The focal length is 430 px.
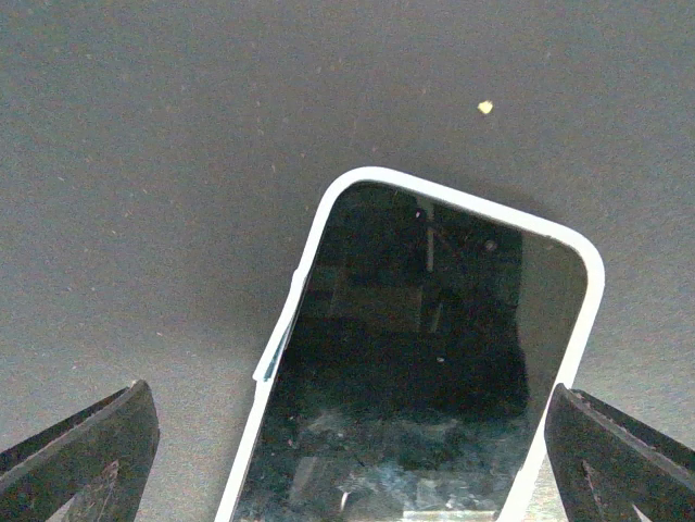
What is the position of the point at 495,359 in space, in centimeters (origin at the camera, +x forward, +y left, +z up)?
(11.3, -3.9, -2.5)

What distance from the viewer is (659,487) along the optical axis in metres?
0.061

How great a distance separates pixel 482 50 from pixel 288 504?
13.8 centimetres

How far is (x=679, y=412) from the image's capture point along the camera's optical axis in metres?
0.119

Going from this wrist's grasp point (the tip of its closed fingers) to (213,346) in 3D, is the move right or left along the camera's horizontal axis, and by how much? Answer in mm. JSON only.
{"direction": "left", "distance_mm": 40}

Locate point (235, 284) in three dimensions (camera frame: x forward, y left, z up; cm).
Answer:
(12.4, 3.3, -0.6)

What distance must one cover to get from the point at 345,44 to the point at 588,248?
0.280 feet

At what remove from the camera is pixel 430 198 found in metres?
0.110

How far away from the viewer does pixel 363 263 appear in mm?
113

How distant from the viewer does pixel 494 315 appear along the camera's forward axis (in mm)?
112

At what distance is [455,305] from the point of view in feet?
0.369

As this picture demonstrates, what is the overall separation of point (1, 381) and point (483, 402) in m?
0.143

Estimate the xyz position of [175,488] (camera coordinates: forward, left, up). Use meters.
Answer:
(0.128, 0.052, -0.068)

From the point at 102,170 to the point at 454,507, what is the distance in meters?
0.139

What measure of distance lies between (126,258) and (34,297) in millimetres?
32

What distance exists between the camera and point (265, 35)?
0.121 meters

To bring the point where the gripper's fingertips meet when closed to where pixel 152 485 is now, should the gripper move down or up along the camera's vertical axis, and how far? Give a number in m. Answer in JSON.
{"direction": "down", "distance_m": 0.034}

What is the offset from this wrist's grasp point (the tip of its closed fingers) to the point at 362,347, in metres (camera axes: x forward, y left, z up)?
(0.019, -0.003, 0.011)

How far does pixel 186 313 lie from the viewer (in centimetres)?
12.5

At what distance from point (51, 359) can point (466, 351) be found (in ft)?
0.402

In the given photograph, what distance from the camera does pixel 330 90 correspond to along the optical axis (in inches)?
4.73

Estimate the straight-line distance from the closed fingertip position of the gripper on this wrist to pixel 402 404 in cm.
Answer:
2.4
